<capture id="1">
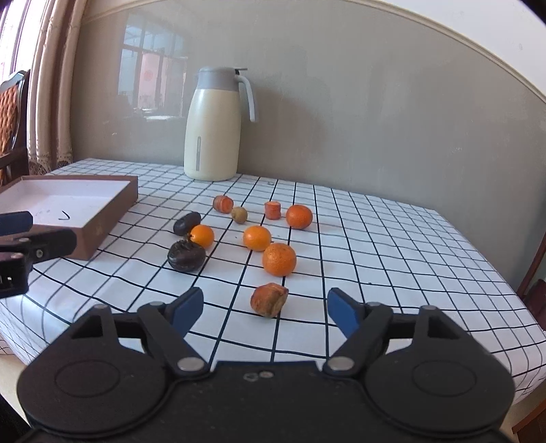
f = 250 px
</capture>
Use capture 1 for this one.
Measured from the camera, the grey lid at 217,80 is 0.484 m away.
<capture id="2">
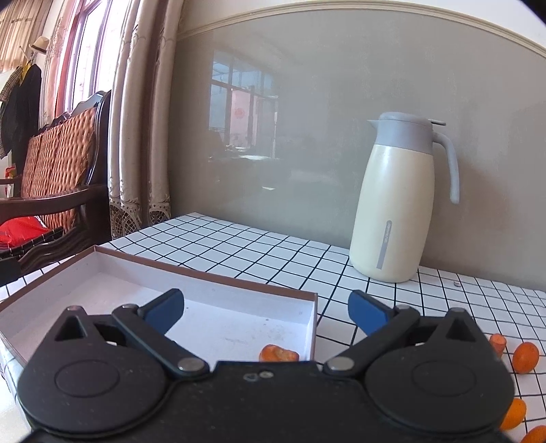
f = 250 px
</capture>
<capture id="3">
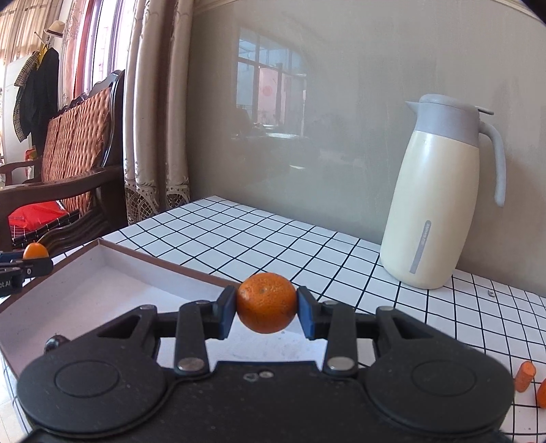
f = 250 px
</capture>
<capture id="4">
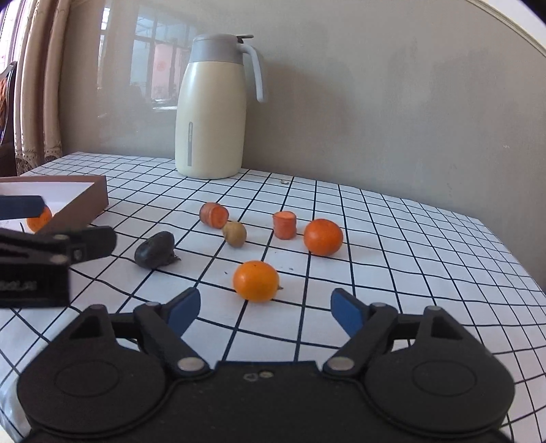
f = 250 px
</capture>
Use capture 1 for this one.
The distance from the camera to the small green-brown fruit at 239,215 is 0.396 m.
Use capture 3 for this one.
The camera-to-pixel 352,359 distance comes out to 0.058 m.
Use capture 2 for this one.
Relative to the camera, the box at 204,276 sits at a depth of 0.297 m.
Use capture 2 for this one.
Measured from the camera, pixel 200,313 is 0.290 m away.
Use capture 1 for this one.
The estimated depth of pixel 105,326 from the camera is 0.067 m.
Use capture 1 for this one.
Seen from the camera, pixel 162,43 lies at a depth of 0.551 m.
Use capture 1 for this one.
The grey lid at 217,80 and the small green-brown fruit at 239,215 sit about 0.329 m from each other.
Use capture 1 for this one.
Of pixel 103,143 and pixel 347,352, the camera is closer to pixel 347,352.
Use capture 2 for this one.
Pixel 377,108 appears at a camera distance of 0.433 m.
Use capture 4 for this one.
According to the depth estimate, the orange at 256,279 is 0.195 m from the camera.
